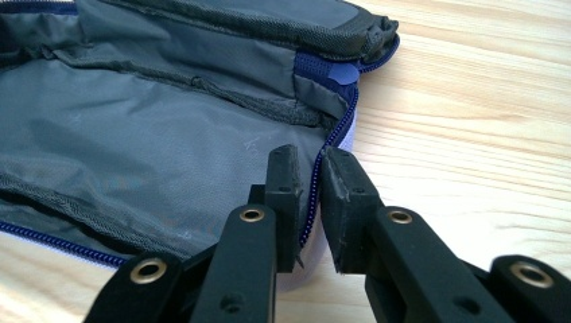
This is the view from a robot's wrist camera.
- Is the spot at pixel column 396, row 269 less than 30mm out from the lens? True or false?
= false
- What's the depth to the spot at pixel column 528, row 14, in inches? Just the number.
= 8.2
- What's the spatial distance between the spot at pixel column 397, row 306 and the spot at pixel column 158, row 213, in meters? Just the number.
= 0.100
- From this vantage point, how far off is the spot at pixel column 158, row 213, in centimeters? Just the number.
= 12.4
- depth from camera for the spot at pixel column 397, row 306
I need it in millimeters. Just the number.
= 64
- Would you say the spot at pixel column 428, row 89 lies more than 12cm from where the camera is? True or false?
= true
